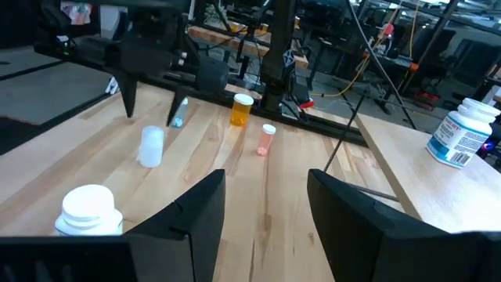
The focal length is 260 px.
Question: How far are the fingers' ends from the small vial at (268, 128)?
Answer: 40.3 cm.

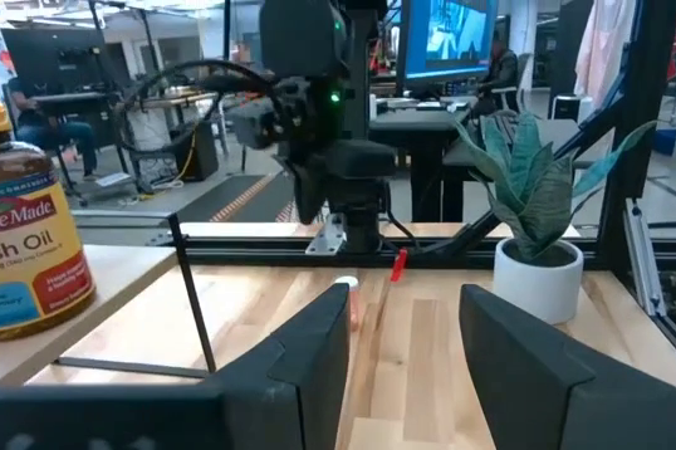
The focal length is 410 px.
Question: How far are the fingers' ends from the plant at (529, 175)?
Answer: 38.2 cm.

